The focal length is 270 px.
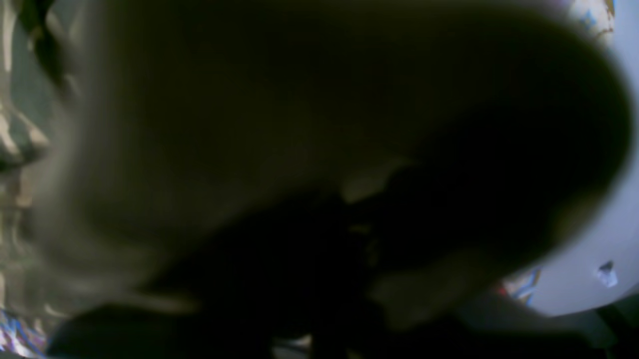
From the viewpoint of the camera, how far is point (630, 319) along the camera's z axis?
0.907 ft

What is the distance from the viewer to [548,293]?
0.258 meters

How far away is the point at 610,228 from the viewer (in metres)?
0.224

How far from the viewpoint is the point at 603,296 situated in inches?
10.28

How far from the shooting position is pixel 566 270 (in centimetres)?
24.5

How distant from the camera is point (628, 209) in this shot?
216mm

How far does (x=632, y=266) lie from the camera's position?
0.803ft

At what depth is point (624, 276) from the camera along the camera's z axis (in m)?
0.250

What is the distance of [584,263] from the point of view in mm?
242
